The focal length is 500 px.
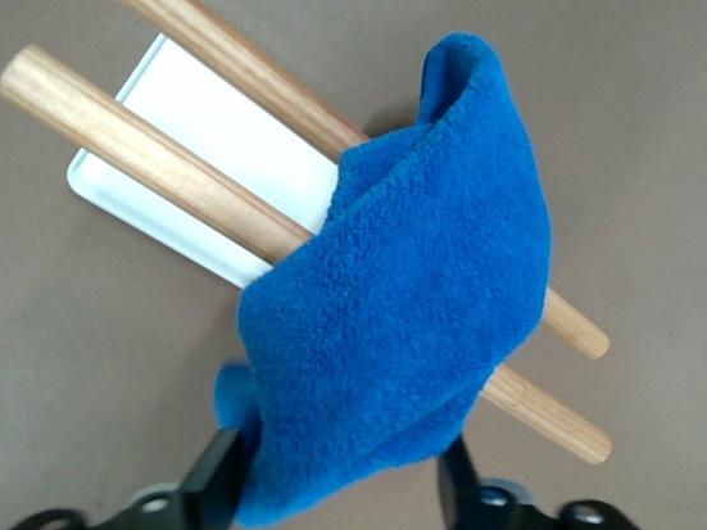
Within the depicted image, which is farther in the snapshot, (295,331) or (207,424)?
(207,424)

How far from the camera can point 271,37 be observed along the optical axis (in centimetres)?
25.9

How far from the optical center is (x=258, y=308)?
0.13 m

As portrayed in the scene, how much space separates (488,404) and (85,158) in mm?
281

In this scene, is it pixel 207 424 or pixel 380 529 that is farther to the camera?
pixel 380 529

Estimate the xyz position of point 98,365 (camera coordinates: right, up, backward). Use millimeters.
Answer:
(-131, -51, -259)

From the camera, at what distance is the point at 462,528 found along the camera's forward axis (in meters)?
0.10

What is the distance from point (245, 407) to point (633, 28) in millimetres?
343

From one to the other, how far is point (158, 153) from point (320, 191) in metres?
0.15

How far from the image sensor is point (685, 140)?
35.0 cm

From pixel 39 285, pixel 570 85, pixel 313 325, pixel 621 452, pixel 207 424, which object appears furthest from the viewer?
pixel 621 452

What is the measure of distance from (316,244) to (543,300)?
0.241ft

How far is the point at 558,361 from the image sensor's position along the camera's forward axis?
347mm

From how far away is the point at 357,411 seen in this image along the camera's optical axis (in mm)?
123

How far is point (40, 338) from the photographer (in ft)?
0.82

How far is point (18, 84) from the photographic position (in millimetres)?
116

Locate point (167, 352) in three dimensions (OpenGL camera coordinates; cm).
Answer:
(-9.9, -4.7, -26.8)

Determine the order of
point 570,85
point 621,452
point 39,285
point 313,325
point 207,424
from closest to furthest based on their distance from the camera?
point 313,325 → point 39,285 → point 207,424 → point 570,85 → point 621,452

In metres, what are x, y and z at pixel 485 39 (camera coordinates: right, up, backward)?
(0.079, 0.135, -0.293)

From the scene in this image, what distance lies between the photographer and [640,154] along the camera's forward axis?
34.0cm

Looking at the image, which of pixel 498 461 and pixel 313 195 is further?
pixel 498 461
